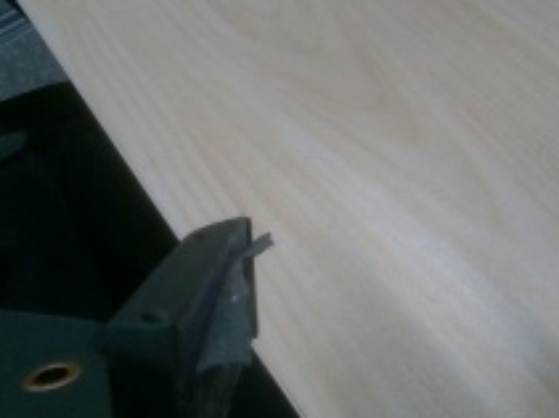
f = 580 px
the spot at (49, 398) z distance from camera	6.4 cm.
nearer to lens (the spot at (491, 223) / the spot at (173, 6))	The spot at (491, 223).
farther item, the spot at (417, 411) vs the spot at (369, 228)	The spot at (369, 228).
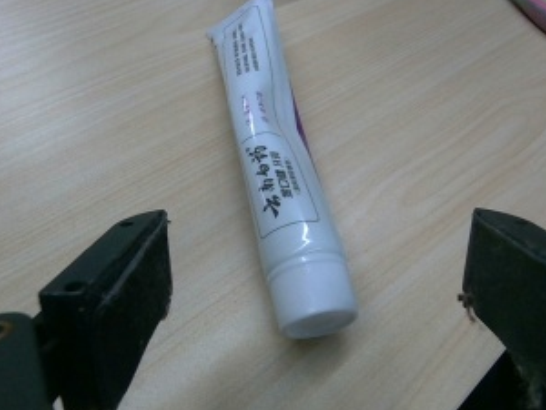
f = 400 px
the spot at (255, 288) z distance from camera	15.2 cm.
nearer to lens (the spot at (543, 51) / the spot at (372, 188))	The spot at (372, 188).
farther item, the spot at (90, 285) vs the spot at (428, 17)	The spot at (428, 17).
